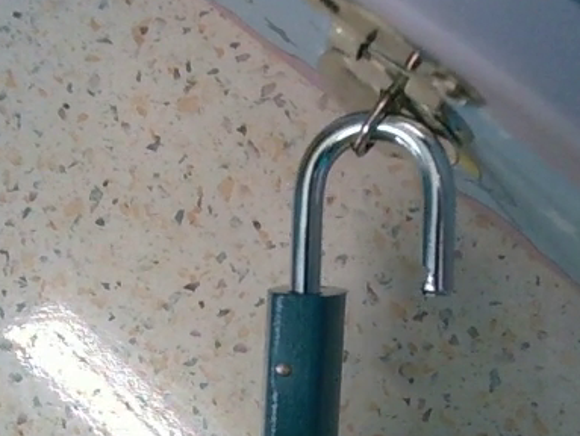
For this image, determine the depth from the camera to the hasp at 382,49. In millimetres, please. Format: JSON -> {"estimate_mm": 71}
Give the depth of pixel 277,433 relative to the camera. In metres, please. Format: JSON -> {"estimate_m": 0.076}
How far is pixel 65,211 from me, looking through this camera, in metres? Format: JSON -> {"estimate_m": 0.135}
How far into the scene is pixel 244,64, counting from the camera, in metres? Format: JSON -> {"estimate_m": 0.129}
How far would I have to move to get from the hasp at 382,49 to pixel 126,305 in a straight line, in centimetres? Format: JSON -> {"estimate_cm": 8.5}
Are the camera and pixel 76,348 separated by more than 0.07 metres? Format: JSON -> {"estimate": true}
